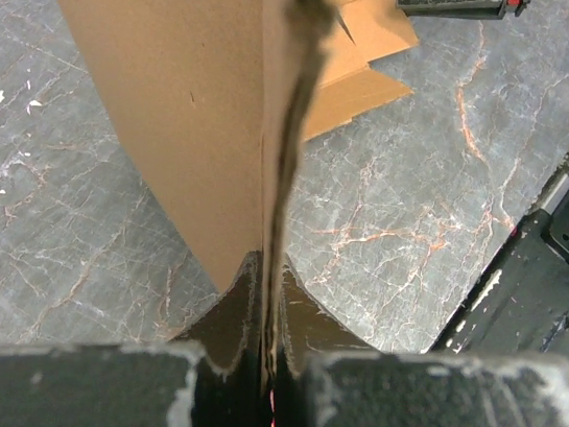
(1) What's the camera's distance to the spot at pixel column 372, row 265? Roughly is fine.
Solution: ~340 mm
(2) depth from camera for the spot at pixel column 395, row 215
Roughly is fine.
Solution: ~359 mm
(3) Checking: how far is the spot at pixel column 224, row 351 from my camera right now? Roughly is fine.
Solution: ~75 mm
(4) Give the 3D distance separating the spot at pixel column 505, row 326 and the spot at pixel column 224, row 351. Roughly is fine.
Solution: ~329 mm
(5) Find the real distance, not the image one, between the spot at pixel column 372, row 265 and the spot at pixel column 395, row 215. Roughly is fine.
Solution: ~48 mm
